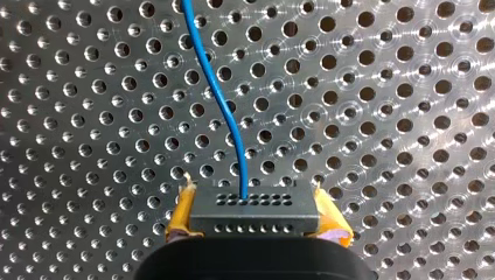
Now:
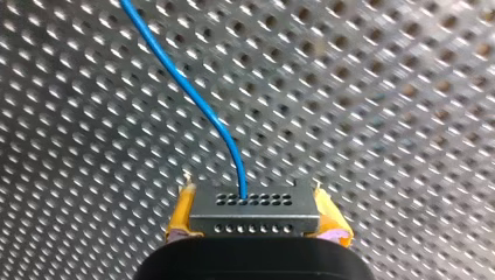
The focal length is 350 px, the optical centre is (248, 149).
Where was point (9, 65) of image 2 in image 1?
[110, 172]
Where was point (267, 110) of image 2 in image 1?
[387, 247]
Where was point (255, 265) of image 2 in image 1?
on the gripper
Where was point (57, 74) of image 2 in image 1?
[162, 186]
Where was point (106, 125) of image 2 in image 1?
hidden
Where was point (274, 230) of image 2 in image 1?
moved
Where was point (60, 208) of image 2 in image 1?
out of view
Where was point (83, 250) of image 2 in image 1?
out of view
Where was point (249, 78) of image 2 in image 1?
[373, 213]
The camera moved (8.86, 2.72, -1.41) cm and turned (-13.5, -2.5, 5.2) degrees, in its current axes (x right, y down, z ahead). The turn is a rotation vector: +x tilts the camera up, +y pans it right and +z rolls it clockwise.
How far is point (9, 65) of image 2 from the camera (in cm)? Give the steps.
In image 1: (110, 172)
Lens distortion: small
Corrected for the turn = (110, 172) rotated by (13.5, 2.5, -5.2) degrees = (125, 101)
Parallax in x = 125 − 9 = 116 px
Pixels from centre = 125 − 248 = -123 px
Depth = (focal length × move right − pixels from centre × move ahead) / parallax = (350 × 8.86 − (-123) × (-1.41)) / 116 = (3101 − 173.43) / 116 = 2927.57 / 116 = 25.2 cm
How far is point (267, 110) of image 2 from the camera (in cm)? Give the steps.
In image 1: (387, 247)
Lens distortion: small
Corrected for the turn = (387, 247) rotated by (13.5, 2.5, -5.2) degrees = (405, 150)
Parallax in x = 405 − 267 = 138 px
Pixels from centre = 405 − 248 = 157 px
Depth = (focal length × move right − pixels from centre × move ahead) / parallax = (350 × 8.86 − 157 × (-1.41)) / 138 = (3101 − (-221.37)) / 138 = 3322.37 / 138 = 24.1 cm
